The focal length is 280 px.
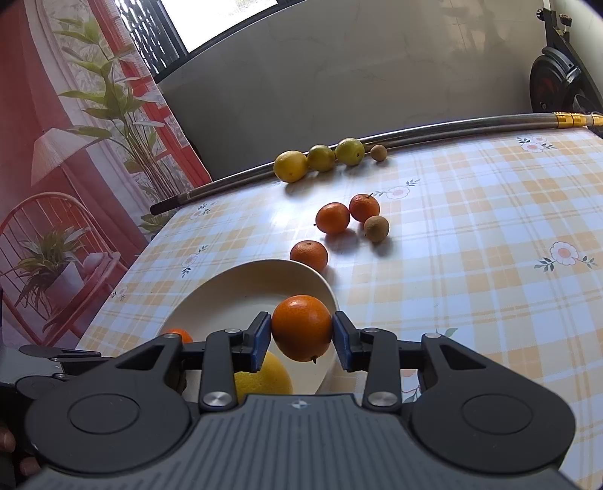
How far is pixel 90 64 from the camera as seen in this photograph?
0.608 metres

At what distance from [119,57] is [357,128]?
3.901 ft

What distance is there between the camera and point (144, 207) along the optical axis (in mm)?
873

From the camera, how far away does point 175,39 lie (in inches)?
50.66

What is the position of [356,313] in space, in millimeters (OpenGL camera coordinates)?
(48, -54, -229)

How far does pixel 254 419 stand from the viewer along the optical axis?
0.050m

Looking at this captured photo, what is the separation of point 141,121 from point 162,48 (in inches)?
42.64

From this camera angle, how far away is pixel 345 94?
1259 millimetres

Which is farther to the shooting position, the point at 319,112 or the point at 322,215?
the point at 319,112

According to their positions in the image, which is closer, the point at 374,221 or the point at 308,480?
the point at 308,480

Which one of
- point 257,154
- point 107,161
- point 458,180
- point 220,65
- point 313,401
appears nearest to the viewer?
point 313,401

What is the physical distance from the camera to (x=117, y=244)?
0.788m

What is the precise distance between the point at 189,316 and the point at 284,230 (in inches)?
6.58

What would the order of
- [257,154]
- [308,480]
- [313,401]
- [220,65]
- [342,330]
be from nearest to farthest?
[308,480] < [313,401] < [342,330] < [220,65] < [257,154]

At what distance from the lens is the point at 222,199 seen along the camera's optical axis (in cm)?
56.6

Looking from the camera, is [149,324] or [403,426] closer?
[403,426]

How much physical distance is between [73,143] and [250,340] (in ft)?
3.076

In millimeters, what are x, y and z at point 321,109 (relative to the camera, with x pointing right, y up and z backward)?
(119, 735, -1352)

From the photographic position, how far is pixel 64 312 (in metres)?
0.609

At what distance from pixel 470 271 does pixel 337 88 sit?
52.59 inches

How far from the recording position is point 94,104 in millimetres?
661

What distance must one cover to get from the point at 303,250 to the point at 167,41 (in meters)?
1.917

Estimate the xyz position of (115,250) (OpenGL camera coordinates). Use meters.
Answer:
(-0.602, -0.004, -0.783)
